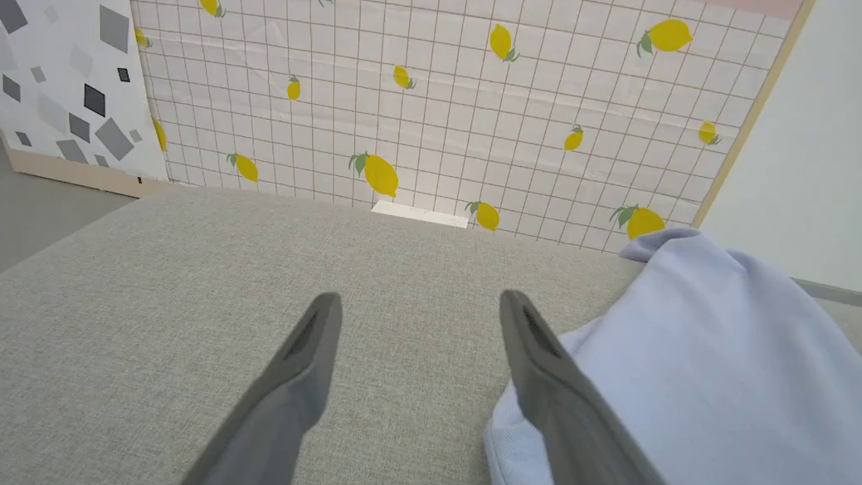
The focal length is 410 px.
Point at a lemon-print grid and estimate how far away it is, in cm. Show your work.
Location: (490, 156)
Endpoints: (162, 121), (742, 121)
Span in the image = 742 − 162 = 580 px
True span ≈ 124.6 cm
Depth = focal length × true span ÷ span in the image = 410 × 124.6 ÷ 580 = 88.1 cm
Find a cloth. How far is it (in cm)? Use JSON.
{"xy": [785, 434], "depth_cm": 21.7}
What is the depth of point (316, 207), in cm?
43.7
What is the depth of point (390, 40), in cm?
78.1
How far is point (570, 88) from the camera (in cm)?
75.7
